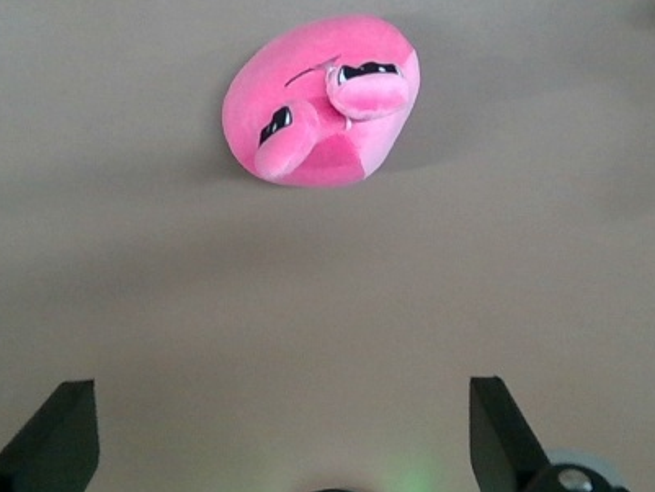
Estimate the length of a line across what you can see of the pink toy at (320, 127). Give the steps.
Physical size ≈ 14.2 cm
Opposite edges: (320, 22), (320, 185)
Apparent size = 185 - 22 = 163 px
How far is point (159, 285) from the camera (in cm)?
68.7
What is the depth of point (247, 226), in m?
0.675
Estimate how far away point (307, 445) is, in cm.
72.8
